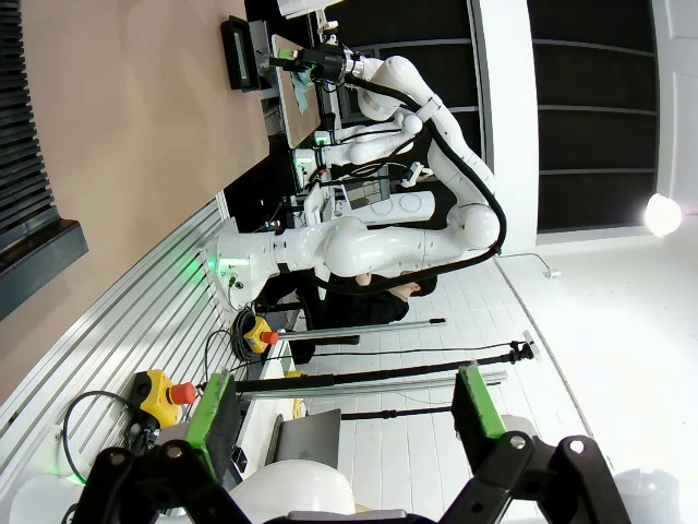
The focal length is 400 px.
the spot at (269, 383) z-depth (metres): 0.73
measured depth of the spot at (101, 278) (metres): 0.37
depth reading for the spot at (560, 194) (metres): 5.00
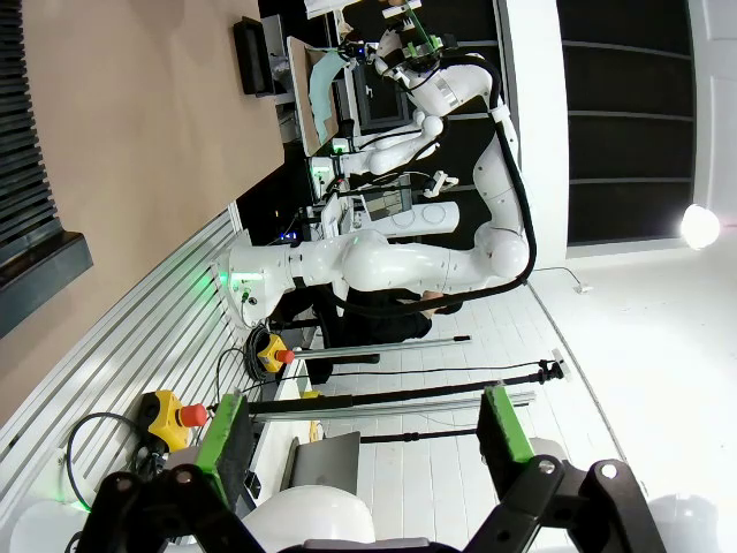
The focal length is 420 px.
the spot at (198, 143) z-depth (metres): 0.59
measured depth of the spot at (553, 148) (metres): 4.48
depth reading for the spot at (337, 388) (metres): 3.50
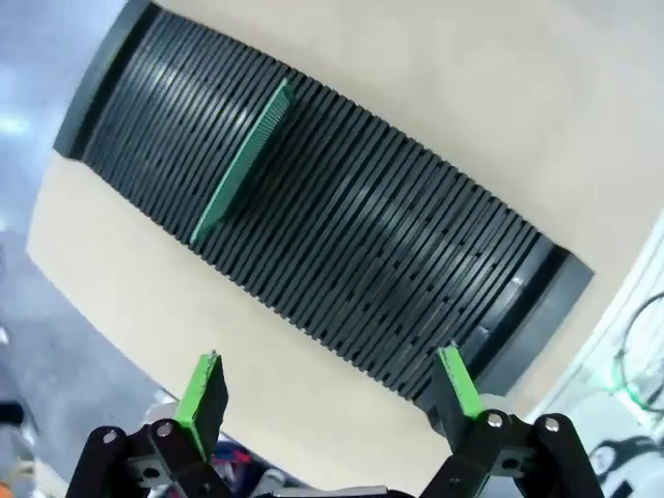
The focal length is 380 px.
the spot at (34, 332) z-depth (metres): 1.14
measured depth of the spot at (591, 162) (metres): 0.27
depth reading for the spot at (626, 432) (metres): 0.32
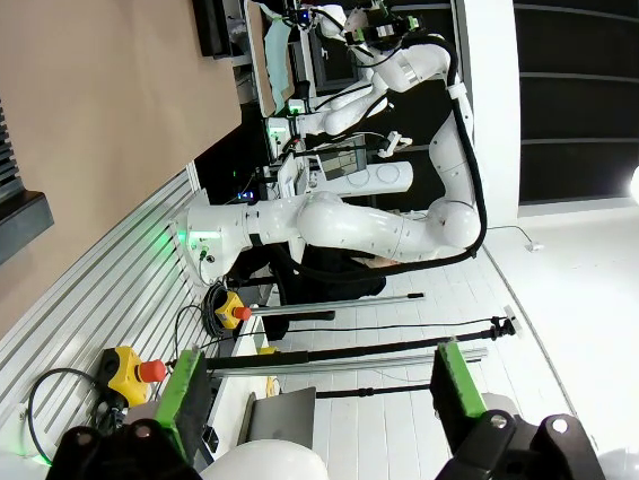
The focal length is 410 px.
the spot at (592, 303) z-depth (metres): 3.40
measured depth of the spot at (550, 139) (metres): 4.79
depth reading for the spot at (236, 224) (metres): 0.99
